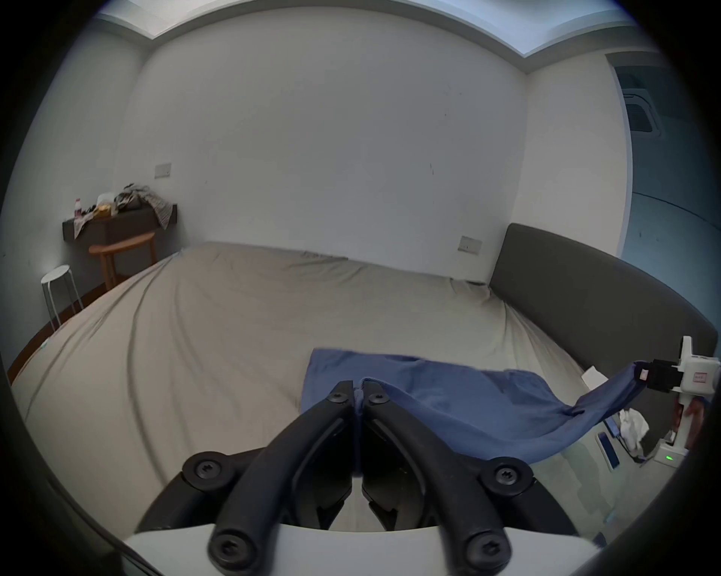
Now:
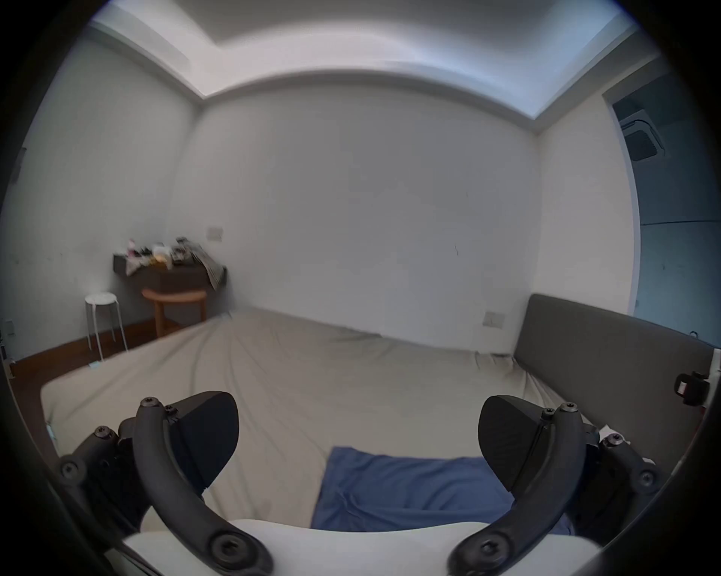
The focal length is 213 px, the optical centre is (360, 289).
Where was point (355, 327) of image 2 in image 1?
[318, 251]
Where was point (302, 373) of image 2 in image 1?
[258, 302]
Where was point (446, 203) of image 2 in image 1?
[421, 118]
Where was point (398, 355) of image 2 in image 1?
[367, 278]
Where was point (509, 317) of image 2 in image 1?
[486, 244]
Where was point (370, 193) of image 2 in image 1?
[335, 105]
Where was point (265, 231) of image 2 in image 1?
[216, 156]
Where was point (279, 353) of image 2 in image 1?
[232, 283]
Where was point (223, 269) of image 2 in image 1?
[173, 206]
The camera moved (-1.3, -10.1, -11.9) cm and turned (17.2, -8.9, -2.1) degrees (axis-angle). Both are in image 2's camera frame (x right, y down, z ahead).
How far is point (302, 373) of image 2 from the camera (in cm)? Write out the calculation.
Match in image 1: (258, 302)
Lens distortion: too large to triangulate
Depth ≈ 78.1 cm
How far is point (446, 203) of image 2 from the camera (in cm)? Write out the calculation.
Match in image 1: (421, 118)
Lens distortion: too large to triangulate
Depth ≈ 126.1 cm
